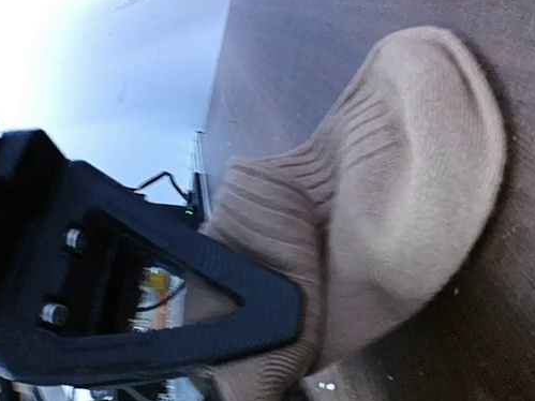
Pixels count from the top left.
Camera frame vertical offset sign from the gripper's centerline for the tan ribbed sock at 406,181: up
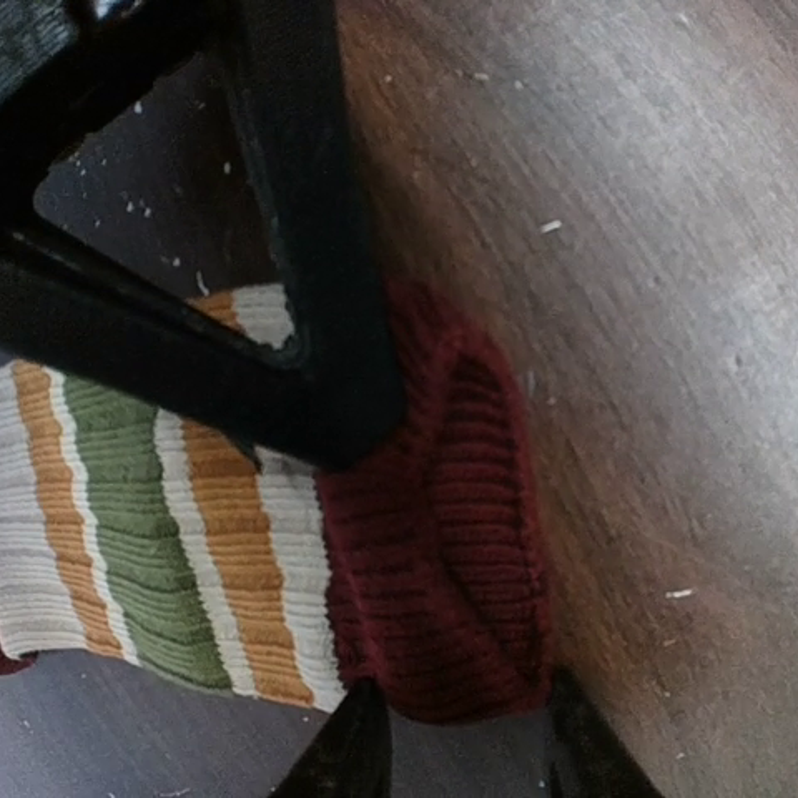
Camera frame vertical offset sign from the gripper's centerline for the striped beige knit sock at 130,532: up
